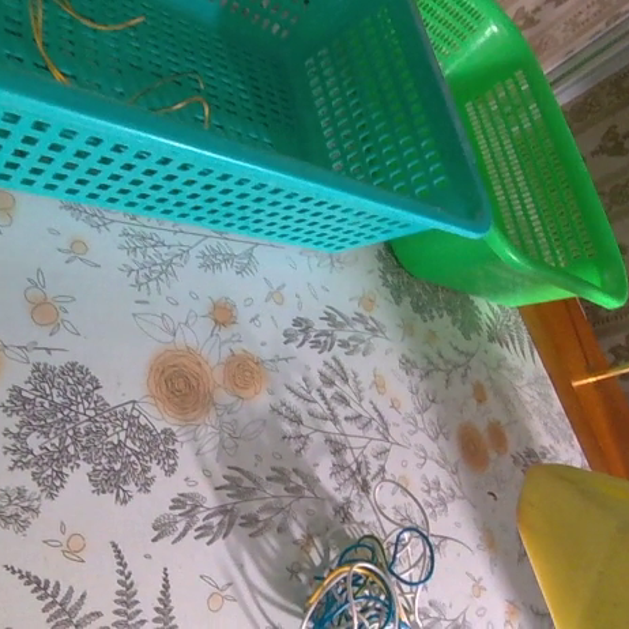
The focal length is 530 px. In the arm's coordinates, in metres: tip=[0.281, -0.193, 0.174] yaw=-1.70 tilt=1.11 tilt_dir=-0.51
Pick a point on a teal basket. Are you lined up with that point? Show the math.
Teal basket: at (334, 149)
Spot straight below the gripper: (10, 559)
Gap right in the image: about 0.178 m
Gap up in the image: about 0.298 m
Image right, in the arm's axes = (cos(yaw), sin(yaw)) = (cos(-1.70), sin(-1.70)) = (-0.129, -0.992)
Image up, in the arm's axes = (-sin(yaw), cos(yaw)) = (0.992, -0.129)
Move = gap right * image right + gap up * image up = 0.178 * (-0.129, -0.992) + 0.298 * (0.992, -0.129) = (0.273, -0.215) m
New position = tip + move = (0.281, -0.193) + (0.273, -0.215) = (0.554, -0.408) m
Distance to move = sqrt(0.273^2 + (-0.215)^2) = 0.347 m
Lined up (within 0.02 m)? 0.347 >= 0.02, so no
